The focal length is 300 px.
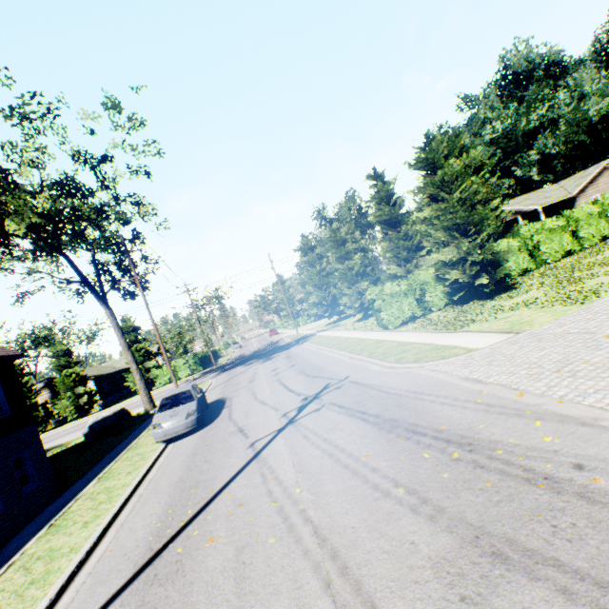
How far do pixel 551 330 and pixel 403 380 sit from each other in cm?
443

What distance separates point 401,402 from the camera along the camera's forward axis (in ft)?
25.5

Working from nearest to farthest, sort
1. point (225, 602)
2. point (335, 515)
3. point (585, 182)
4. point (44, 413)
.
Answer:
1. point (225, 602)
2. point (335, 515)
3. point (585, 182)
4. point (44, 413)

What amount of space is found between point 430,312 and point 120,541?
731 inches

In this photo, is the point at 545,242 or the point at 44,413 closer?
the point at 545,242

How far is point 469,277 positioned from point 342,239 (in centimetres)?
1485

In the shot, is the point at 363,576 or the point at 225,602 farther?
the point at 225,602

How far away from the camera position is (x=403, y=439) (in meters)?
5.99

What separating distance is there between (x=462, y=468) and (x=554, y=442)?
1325 mm

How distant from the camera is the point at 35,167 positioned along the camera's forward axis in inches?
664

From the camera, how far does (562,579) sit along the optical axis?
2.74 m

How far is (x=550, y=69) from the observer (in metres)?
58.9

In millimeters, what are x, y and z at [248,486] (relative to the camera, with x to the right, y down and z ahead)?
(-1177, 3852, 6438)

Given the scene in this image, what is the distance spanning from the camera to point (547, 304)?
11.5 meters

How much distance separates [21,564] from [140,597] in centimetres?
443

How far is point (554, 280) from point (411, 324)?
716 cm

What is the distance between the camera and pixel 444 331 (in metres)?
12.9

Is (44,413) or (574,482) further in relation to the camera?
(44,413)

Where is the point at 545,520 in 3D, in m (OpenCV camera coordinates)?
(2.64, 2.36, 3.33)

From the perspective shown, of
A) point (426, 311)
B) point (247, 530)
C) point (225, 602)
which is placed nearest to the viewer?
point (225, 602)

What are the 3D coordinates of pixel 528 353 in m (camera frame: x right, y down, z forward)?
(5.65, 1.23, 7.67)

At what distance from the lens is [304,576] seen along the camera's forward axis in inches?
149

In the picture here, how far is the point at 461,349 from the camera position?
980 cm
